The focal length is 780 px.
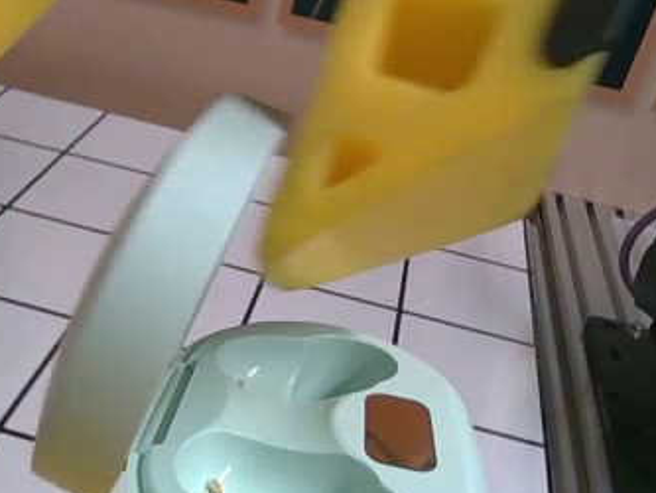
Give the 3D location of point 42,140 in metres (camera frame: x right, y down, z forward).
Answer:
(-0.246, -0.091, 0.663)

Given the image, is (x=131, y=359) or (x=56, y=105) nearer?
(x=131, y=359)

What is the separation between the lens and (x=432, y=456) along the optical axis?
0.09 m

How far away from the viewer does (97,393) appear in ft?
0.23

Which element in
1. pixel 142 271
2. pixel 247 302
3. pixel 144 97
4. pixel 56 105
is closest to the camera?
pixel 142 271

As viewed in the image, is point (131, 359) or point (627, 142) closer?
point (131, 359)

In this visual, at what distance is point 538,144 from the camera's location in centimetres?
8.5

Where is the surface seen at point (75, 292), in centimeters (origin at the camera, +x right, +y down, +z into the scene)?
(-16.6, 3.1, 50.3)

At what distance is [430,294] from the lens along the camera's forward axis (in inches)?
23.06

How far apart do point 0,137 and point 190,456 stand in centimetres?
64.1

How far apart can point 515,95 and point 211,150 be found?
3.0 cm

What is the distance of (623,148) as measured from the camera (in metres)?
0.75

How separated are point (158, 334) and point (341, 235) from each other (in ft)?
0.08

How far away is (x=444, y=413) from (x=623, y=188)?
0.73 metres

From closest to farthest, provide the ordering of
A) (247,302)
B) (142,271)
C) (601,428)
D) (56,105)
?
(142,271) < (601,428) < (247,302) < (56,105)

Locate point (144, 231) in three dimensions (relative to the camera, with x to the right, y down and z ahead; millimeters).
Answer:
(-16, -1, 69)

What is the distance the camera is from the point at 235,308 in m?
0.52

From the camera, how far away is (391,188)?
0.08 meters

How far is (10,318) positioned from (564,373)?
36.6cm

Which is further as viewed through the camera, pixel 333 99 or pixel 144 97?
pixel 144 97

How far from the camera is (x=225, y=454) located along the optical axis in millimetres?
84

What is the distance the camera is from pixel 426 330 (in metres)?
0.55
